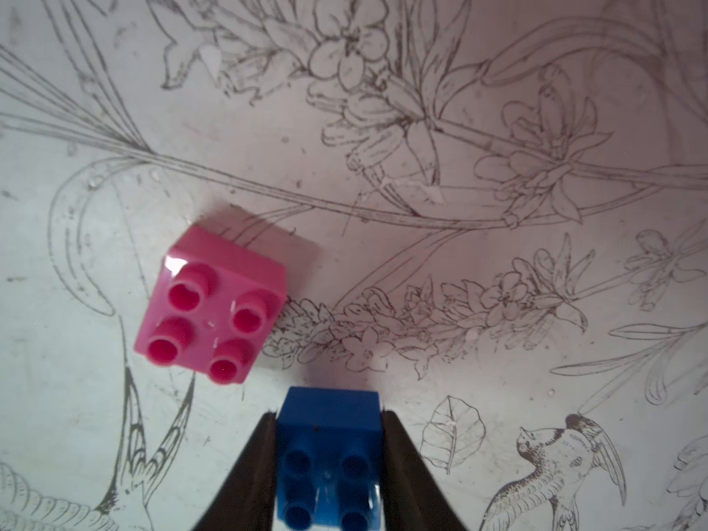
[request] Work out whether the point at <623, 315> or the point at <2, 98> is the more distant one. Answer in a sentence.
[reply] Comparing how far the point at <623, 315> and the point at <2, 98> are from the camera, the farther is the point at <623, 315>.
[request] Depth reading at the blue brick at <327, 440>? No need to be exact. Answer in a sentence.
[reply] The blue brick at <327, 440> lies at roughly 82 mm from the camera.
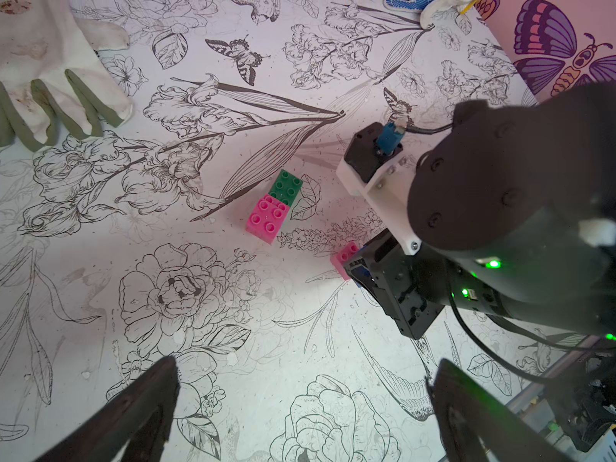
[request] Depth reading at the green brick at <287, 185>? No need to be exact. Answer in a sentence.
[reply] The green brick at <287, 185> lies at roughly 316 mm from the camera.
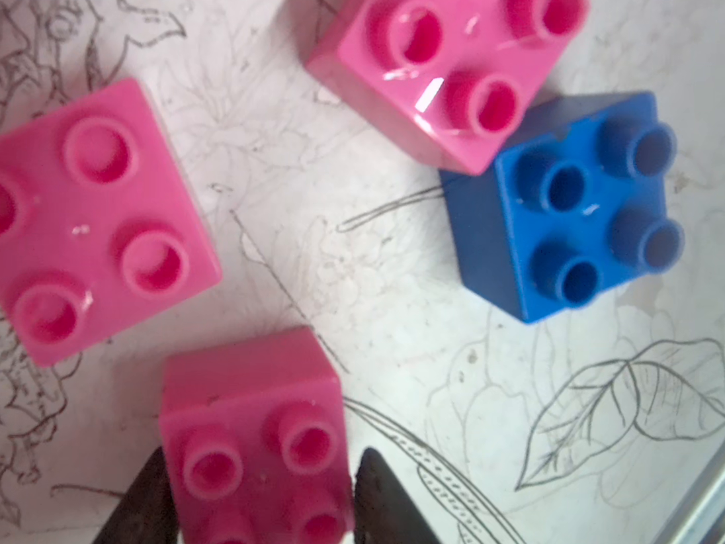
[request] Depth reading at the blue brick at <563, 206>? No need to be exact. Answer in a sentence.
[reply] The blue brick at <563, 206> lies at roughly 83 mm from the camera.
